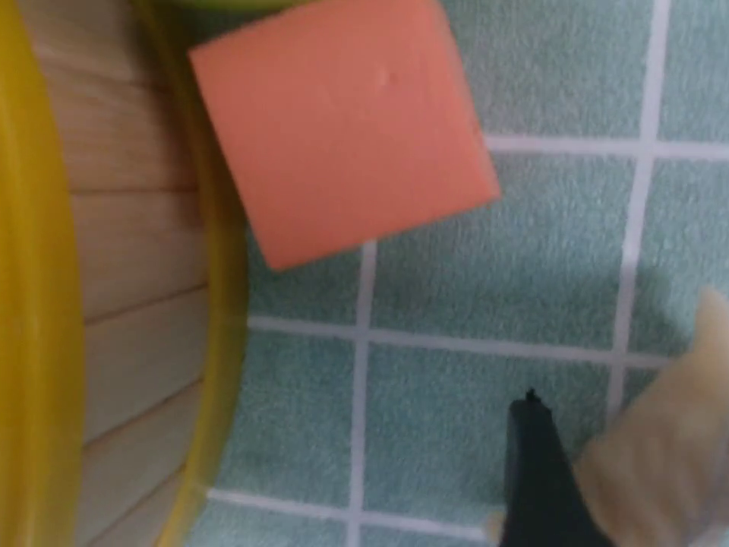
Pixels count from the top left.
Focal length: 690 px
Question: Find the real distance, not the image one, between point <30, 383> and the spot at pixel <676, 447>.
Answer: Roughly 9.9 centimeters.

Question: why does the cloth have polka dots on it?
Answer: it doesn't have polka dots, it has pale lines that cross in a grid.

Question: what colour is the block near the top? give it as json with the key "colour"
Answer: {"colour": "salmon pink"}

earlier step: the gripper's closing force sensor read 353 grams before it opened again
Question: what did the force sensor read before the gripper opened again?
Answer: it read 353 grams.

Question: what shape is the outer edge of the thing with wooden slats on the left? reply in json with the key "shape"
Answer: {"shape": "curved"}

